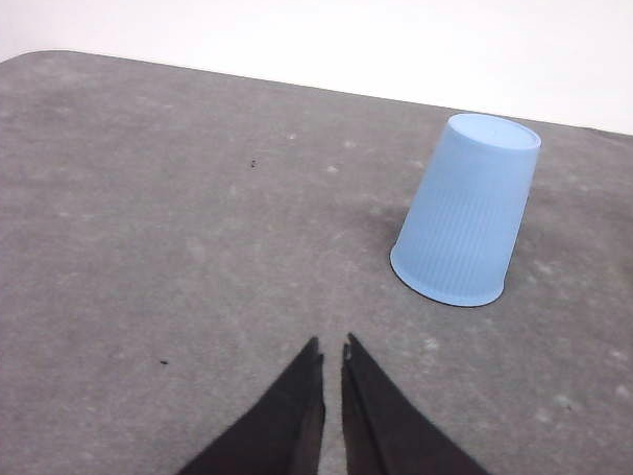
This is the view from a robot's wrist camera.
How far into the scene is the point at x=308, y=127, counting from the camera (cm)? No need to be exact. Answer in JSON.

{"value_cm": 56}

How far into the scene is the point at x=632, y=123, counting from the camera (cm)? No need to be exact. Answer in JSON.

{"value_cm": 70}

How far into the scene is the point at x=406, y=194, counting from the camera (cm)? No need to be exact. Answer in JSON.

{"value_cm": 45}

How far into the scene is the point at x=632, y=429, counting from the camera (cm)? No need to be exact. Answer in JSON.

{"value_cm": 25}

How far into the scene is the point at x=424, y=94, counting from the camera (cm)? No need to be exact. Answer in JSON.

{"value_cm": 69}

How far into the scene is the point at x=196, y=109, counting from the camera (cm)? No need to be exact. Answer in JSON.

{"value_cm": 56}

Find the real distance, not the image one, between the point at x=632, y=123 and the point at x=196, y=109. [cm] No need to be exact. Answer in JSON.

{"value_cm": 63}

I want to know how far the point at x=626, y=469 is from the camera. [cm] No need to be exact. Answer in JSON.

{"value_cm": 23}

